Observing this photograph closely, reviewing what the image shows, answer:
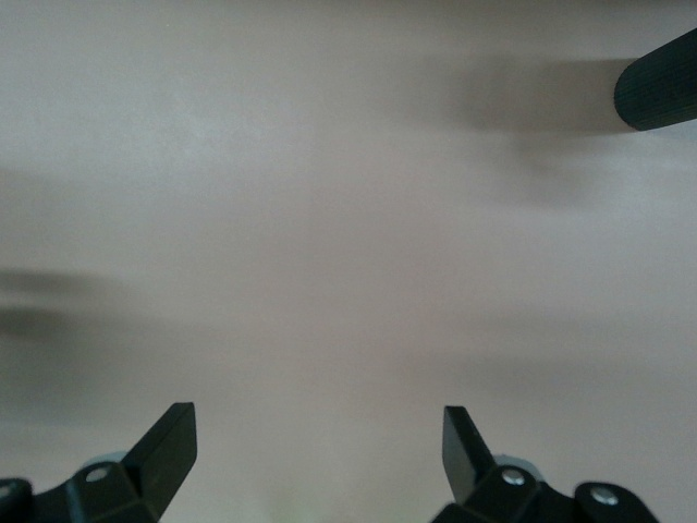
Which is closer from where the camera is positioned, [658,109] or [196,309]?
[658,109]

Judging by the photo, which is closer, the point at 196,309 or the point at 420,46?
the point at 420,46

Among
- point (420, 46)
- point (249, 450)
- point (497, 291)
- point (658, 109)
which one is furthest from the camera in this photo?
point (249, 450)

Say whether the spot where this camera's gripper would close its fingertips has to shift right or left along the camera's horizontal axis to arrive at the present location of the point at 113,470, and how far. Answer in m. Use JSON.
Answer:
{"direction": "left", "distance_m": 0.050}

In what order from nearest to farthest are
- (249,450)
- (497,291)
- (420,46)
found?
(420,46) < (497,291) < (249,450)

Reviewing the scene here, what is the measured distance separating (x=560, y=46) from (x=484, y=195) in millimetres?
217

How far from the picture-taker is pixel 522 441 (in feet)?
2.104

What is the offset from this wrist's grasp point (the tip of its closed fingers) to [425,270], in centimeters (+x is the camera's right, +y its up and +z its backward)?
(11.7, 4.9, -44.2)

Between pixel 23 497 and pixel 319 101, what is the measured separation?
55.1 centimetres

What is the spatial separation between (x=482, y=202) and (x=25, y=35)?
0.668 metres

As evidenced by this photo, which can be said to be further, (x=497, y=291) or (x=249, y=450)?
(x=249, y=450)

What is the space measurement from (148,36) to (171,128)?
0.404 feet

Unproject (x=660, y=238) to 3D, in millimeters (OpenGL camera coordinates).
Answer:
(436, 35, -589)

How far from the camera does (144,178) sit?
0.597 m

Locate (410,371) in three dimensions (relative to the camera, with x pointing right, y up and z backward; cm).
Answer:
(8.8, -16.1, -62.9)

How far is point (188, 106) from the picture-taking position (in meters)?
0.580

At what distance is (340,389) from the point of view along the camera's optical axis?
63.7 cm

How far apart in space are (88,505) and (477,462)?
0.315ft

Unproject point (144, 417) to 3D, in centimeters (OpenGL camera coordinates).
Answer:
(-32.4, -24.2, -65.4)

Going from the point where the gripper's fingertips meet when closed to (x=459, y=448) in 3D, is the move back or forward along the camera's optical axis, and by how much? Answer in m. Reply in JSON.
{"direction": "back", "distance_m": 0.038}

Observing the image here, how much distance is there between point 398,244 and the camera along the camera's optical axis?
601mm

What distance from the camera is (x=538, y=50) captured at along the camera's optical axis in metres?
0.556

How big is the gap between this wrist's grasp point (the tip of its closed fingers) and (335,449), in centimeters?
54.0

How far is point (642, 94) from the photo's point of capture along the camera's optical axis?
500 mm

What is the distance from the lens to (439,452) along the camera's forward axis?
0.648 meters

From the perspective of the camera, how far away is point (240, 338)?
62.9cm

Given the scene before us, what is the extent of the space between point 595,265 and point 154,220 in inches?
25.04
